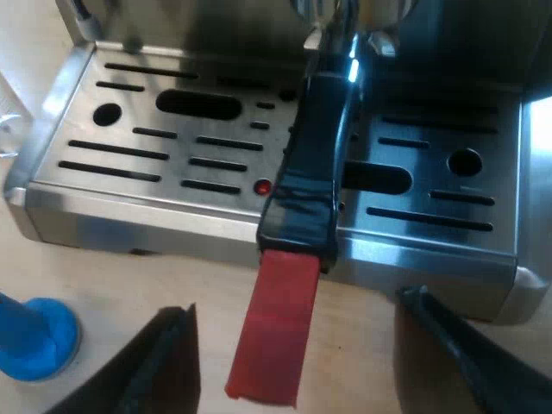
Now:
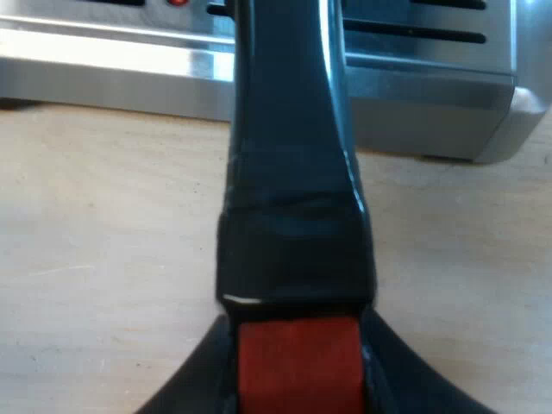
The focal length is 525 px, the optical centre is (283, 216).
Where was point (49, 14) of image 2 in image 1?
[174, 197]
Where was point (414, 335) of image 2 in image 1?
out of view
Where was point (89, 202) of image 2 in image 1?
hidden
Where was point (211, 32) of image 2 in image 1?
hidden
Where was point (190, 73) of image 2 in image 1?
hidden
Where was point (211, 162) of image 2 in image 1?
hidden
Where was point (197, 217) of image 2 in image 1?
hidden
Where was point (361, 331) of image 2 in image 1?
on the gripper
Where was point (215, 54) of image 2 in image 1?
hidden
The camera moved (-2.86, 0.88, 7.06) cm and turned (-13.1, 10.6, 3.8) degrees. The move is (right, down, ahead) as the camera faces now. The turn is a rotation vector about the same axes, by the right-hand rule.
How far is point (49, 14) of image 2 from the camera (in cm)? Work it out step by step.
Match in image 1: (174, 197)
Lens distortion: small
Corrected for the turn = (174, 197) rotated by (13.1, -10.6, -3.8) degrees = (56, 80)
Parallax in y = 80 - 14 = 66 px
Pixels from centre = 80 - 216 = -136 px
Depth = (focal length * move down - pixels from centre * move ahead) / parallax = (525 * 0.88 - (-136) * 7.06) / 66 = (462 - (-960.16)) / 66 = 1422.16 / 66 = 21.5 cm
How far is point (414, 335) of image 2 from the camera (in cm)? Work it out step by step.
Match in image 1: out of view, so can't triangulate
Depth by eye ≈ 25.6 cm
